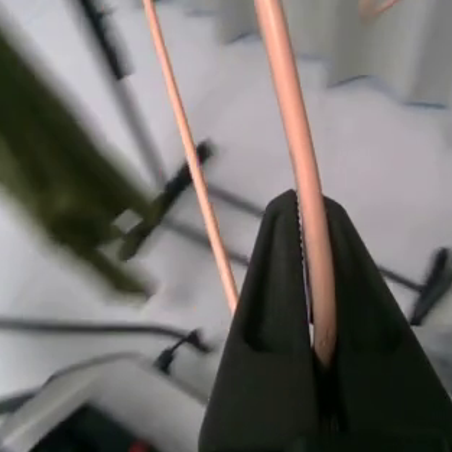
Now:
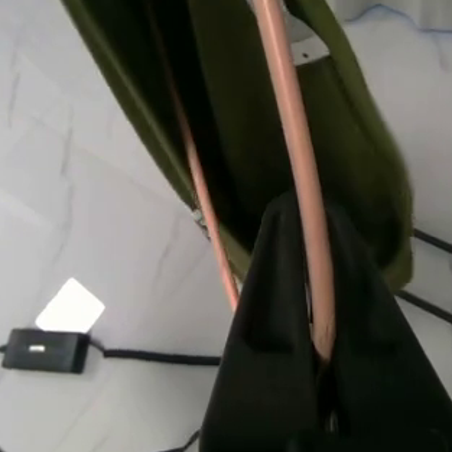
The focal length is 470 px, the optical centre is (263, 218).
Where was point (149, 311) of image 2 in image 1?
[24, 283]
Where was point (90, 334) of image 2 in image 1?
out of view
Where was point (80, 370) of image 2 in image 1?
out of view
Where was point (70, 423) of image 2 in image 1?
out of view
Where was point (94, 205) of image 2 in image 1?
out of view
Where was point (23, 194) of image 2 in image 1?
out of view
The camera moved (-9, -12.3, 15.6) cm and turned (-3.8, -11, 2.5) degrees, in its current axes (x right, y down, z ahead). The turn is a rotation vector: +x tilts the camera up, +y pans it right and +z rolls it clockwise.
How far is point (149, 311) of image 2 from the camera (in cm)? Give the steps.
Match in image 1: (24, 283)
Lens distortion: small
With the camera's turn undone = (24, 283) rotated by (3.8, 11, -2.5) degrees = (132, 256)
Disparity in y = 256 - 311 = -55 px
Pixels from centre = 256 - 218 = 38 px
Depth = (focal length * move down - pixels from centre * move ahead) / disparity = (470 * (-12.3) - 38 * 15.6) / (-55) = (-5781 - 592.8) / (-55) = -6373.8 / (-55) = 115.9 cm
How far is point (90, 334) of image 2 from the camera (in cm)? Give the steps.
Match in image 1: out of view, so can't triangulate
Depth ~ 117.9 cm
